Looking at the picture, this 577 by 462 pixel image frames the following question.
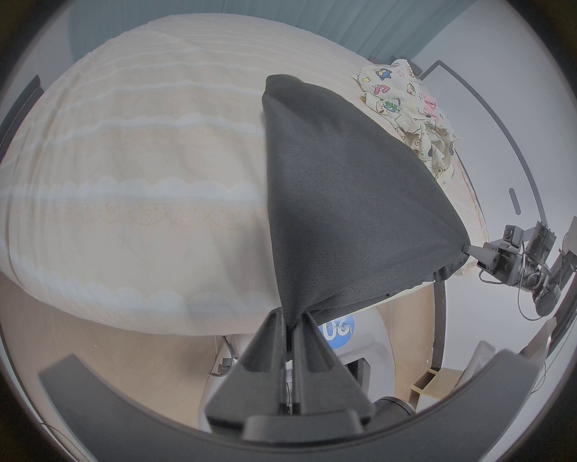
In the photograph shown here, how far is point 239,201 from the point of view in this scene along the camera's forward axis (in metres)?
0.108

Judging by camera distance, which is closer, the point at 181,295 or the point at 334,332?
the point at 181,295

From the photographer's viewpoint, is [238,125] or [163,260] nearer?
[163,260]

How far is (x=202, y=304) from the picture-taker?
8.6 centimetres

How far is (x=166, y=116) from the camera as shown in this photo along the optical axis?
0.105 m

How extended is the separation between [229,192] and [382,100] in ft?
1.424

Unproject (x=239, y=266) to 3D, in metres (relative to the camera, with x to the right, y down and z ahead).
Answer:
(-0.031, 0.023, 0.097)

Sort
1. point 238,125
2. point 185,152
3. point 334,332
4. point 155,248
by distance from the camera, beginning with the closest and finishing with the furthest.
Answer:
1. point 155,248
2. point 185,152
3. point 238,125
4. point 334,332

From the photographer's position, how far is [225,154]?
4.51 inches

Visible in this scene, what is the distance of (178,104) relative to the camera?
112 millimetres

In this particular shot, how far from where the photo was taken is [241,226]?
0.340ft

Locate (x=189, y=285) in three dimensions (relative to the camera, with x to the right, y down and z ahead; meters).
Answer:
(-0.060, 0.034, 0.084)

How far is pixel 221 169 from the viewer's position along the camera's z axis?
0.359 feet

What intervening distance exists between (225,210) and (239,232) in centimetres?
1.8

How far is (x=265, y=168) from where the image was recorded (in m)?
0.124

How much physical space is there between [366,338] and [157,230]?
432 millimetres

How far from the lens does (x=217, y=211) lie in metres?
0.101

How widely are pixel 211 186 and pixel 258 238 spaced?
5.1cm

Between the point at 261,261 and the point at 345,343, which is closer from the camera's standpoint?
the point at 261,261

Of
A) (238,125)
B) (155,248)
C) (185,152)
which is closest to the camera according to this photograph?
(155,248)

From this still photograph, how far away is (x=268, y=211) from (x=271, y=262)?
3.6cm

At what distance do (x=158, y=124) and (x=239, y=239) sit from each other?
13.5 centimetres

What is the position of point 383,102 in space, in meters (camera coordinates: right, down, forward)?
(0.235, -0.315, 0.274)
